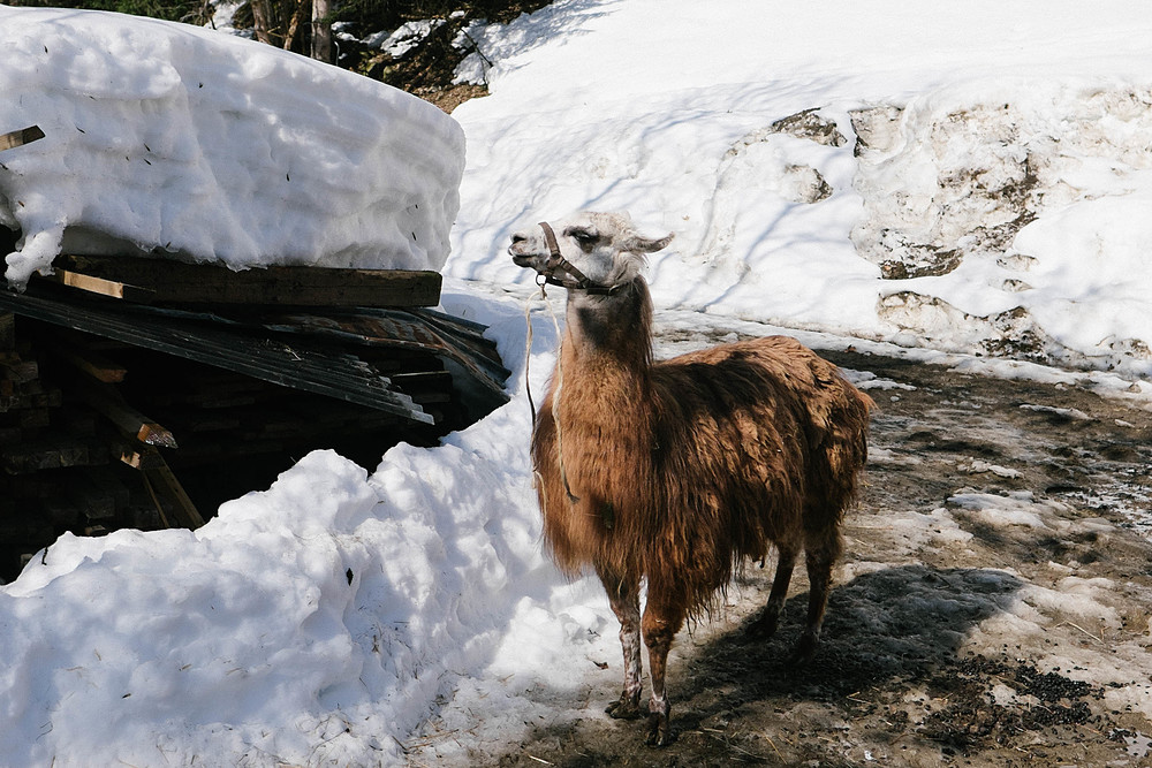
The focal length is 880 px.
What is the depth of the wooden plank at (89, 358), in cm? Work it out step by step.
Edge pixels: (52, 341), (123, 380)
True size ≈ 39.4 cm
Size in pixels = sqrt((123 - 52)^2 + (380 - 341)^2) = 81 px
Distance from the camera = focal length * true size / size in pixels = 880 * 39.4 / 81 = 428.0 cm
